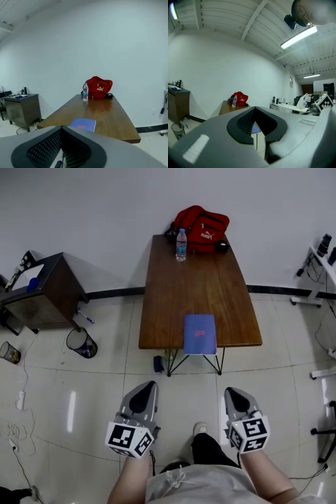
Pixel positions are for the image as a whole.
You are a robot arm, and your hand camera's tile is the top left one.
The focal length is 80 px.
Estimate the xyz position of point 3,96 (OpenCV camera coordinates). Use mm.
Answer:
(-2226, 335, 1460)

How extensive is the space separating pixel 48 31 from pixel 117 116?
5.763 ft

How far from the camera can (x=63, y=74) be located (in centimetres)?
134.7

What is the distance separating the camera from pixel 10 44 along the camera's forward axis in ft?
5.102

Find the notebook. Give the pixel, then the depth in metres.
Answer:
(84, 124), 0.448 metres

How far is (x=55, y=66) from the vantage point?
4.464 feet

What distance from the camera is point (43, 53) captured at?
4.523 ft

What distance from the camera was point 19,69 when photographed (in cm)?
154.9

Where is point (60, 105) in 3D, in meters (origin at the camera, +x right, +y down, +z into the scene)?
(-0.432, 0.416, 1.420)

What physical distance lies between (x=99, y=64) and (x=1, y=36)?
3286 millimetres

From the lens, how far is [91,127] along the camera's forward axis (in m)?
0.417

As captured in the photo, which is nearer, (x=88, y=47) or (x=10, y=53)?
(x=88, y=47)

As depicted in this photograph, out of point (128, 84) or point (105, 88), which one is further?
point (128, 84)

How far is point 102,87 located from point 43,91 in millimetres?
1146

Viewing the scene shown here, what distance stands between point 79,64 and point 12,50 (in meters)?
2.036

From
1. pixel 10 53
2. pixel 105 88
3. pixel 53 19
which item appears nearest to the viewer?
pixel 105 88

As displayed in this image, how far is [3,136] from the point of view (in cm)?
83.2

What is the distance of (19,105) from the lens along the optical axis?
1.085m
